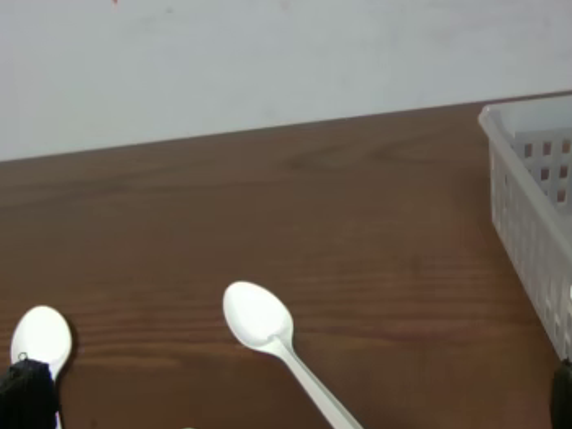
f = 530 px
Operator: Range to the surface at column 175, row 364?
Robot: 32.5 cm
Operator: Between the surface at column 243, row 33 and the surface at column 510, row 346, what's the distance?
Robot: 39.5 cm
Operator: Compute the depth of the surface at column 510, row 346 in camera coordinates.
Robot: 30.0 cm
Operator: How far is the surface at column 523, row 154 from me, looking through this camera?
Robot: 37.0 cm
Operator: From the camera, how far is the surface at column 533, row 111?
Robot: 35.4 cm
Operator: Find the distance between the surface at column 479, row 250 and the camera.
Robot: 37.2 cm
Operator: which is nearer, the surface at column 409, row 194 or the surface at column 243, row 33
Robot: The surface at column 409, row 194
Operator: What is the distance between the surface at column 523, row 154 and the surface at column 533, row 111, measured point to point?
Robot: 3.2 cm
